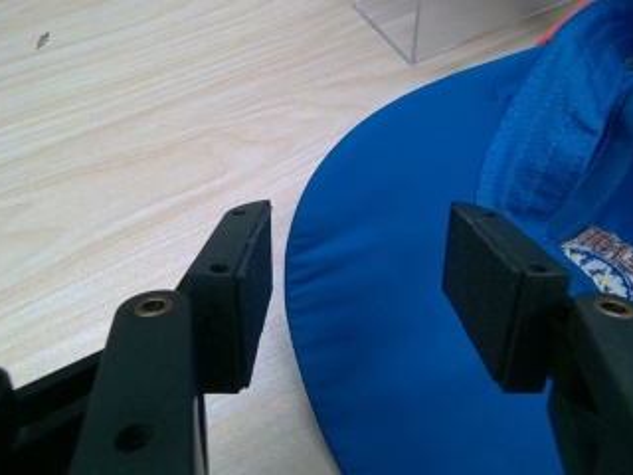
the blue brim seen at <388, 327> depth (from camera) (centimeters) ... 14
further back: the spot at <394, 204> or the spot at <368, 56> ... spot at <368, 56>
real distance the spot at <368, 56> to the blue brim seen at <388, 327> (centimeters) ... 15
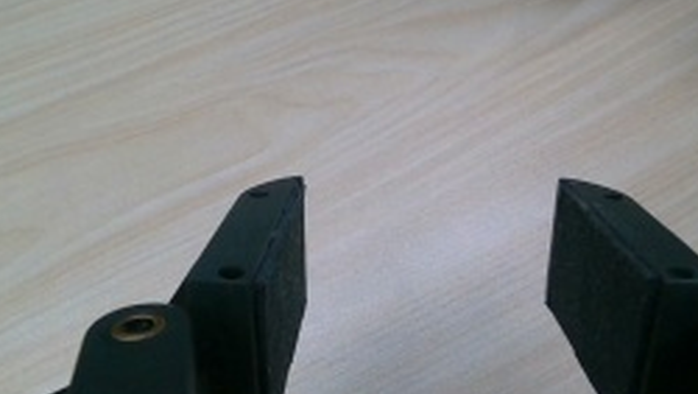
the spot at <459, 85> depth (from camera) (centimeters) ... 20
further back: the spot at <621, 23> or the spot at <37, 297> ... spot at <621, 23>
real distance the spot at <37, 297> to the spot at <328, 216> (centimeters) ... 9
